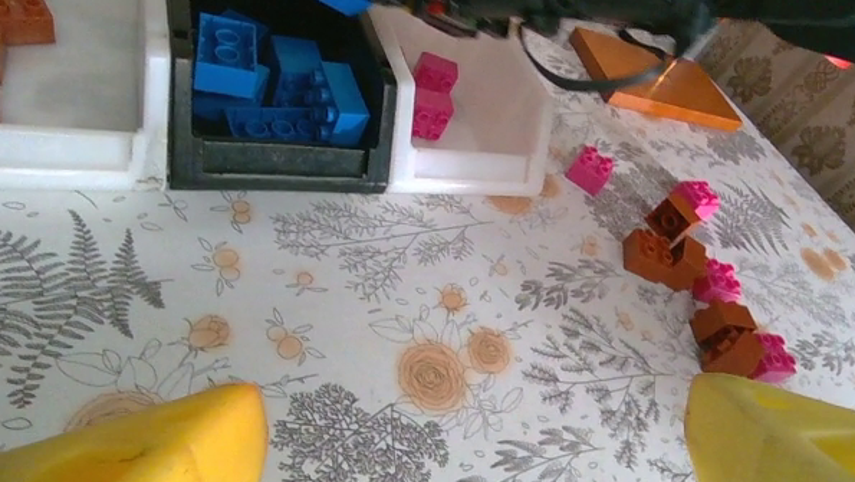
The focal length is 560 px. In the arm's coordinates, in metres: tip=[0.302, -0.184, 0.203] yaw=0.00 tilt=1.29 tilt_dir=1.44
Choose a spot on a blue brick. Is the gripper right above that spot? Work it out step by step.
Blue brick: at (227, 51)
Where the gripper would land: below the picture
Offset right in the picture: about -0.100 m
Offset up in the picture: about 0.249 m
Picture right, in the arm's axes = (cos(yaw), sin(yaw)) = (cos(0.00), sin(0.00)) = (1.000, 0.000)
Picture up, in the arm's axes = (-sin(yaw), cos(yaw)) = (0.000, 1.000)
Move = offset right * picture right + offset up * picture up = -0.100 * (1.000, 0.000) + 0.249 * (0.000, 1.000) = (-0.100, 0.249) m
Target = tip + move = (0.302, -0.184) + (-0.100, 0.249) = (0.202, 0.065) m
Length of the move = sqrt((-0.100)^2 + 0.249^2) = 0.268 m
Lined up (within 0.02 m)? 0.268 >= 0.02, so no
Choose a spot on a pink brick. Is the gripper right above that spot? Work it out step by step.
Pink brick: at (592, 169)
Where the gripper would land: below the picture
Offset right in the picture: about 0.184 m
Offset up in the picture: about 0.319 m
Picture right, in the arm's axes = (cos(yaw), sin(yaw)) = (cos(0.00), sin(0.00)) = (1.000, 0.000)
Picture up, in the arm's axes = (-sin(yaw), cos(yaw)) = (0.000, 1.000)
Move = offset right * picture right + offset up * picture up = 0.184 * (1.000, 0.000) + 0.319 * (0.000, 1.000) = (0.184, 0.319) m
Target = tip + move = (0.302, -0.184) + (0.184, 0.319) = (0.486, 0.135) m
Length of the move = sqrt(0.184^2 + 0.319^2) = 0.368 m
Lined up (within 0.02 m)? 0.368 >= 0.02, so no
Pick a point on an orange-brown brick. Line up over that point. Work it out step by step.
Orange-brown brick: at (26, 22)
Where the gripper would land: below the picture
Offset right in the picture: about -0.213 m
Offset up in the picture: about 0.262 m
Picture right, in the arm's axes = (cos(yaw), sin(yaw)) = (cos(0.00), sin(0.00)) = (1.000, 0.000)
Picture up, in the arm's axes = (-sin(yaw), cos(yaw)) = (0.000, 1.000)
Move = offset right * picture right + offset up * picture up = -0.213 * (1.000, 0.000) + 0.262 * (0.000, 1.000) = (-0.213, 0.262) m
Target = tip + move = (0.302, -0.184) + (-0.213, 0.262) = (0.089, 0.078) m
Length of the move = sqrt((-0.213)^2 + 0.262^2) = 0.338 m
Lined up to begin with (within 0.02 m)? 0.338 >= 0.02, so no
